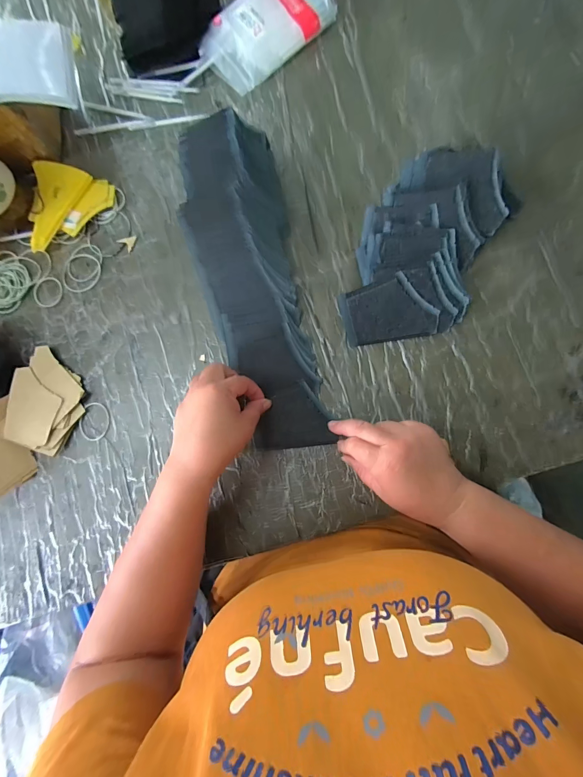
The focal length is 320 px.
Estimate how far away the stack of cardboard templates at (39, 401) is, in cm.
40.8
